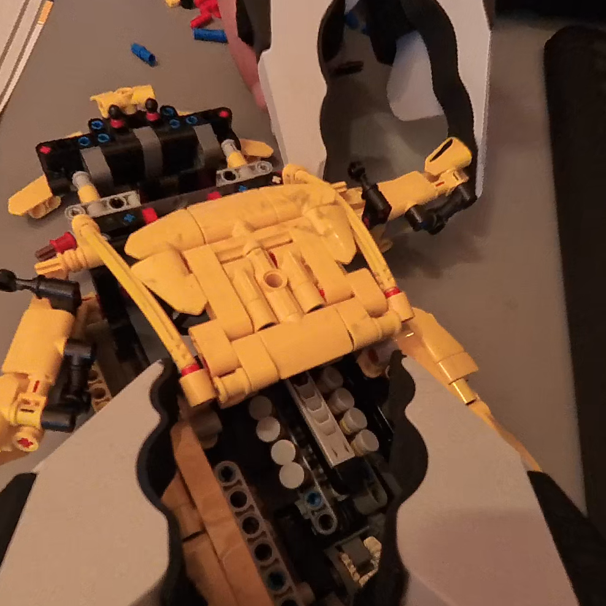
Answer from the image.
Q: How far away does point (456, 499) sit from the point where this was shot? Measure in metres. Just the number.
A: 0.080
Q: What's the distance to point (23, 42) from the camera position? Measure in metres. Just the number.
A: 0.292
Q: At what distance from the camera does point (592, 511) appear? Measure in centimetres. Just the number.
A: 18.5
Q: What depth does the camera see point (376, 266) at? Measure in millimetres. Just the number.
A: 156
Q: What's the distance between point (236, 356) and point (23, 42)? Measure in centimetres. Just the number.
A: 25.5
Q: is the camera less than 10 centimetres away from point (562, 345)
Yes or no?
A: no
